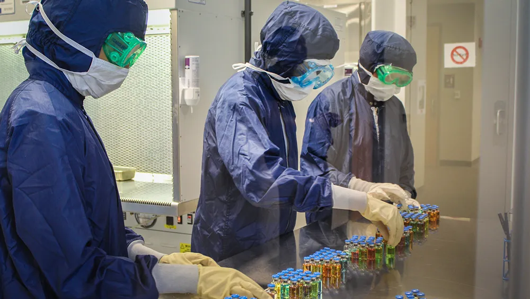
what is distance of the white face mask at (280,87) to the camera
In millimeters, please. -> Around 2519 millimeters.
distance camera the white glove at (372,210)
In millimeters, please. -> Around 2461 millimeters.
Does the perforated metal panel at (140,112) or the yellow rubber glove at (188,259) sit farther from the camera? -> The perforated metal panel.
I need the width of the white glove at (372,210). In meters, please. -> Around 0.100 meters.
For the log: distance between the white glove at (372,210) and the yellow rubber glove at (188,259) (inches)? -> Around 25.4 inches.
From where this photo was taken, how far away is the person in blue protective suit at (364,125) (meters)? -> Around 2.836 meters.
